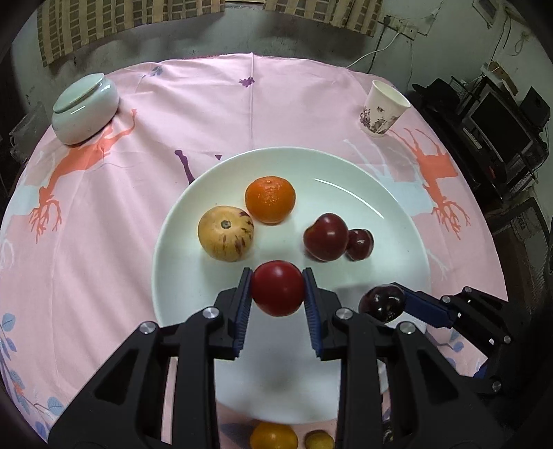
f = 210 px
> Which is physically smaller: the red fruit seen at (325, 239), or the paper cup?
The red fruit.
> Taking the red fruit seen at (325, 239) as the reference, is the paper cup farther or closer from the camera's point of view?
Farther.
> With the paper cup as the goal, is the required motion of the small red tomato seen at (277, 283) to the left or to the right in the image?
Right.
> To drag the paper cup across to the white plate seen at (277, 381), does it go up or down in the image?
Down.
